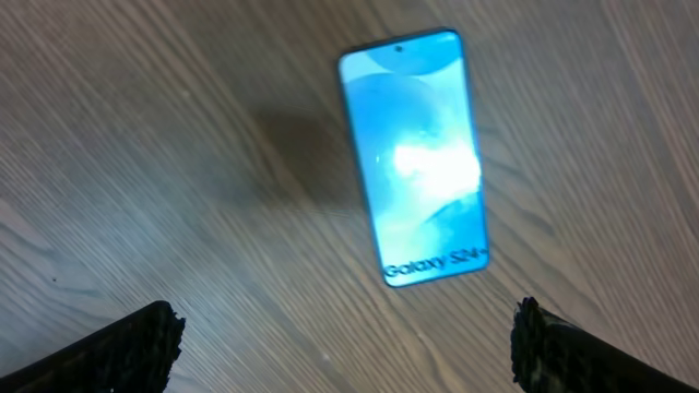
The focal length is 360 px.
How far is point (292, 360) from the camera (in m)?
0.270
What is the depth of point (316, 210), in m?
0.239
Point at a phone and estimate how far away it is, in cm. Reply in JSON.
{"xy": [404, 74], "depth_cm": 21.0}
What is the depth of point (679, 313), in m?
0.275
